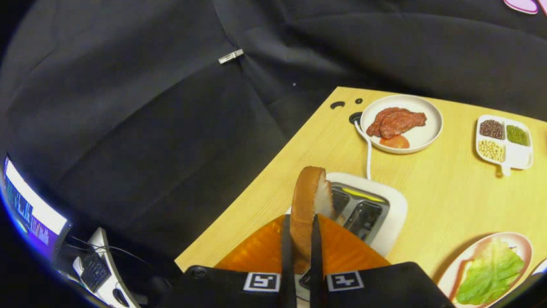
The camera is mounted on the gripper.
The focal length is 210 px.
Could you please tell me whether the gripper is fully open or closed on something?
Closed on something

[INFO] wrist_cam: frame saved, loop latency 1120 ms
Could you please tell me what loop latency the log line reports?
1120 ms

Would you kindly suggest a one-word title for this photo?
Breakfast

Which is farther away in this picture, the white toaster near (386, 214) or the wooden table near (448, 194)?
The wooden table.

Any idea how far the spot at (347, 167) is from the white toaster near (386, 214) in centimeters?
About 27 cm.

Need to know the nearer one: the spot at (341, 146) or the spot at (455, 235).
The spot at (455, 235).

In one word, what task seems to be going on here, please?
Toasting

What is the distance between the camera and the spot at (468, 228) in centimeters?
About 22 cm.

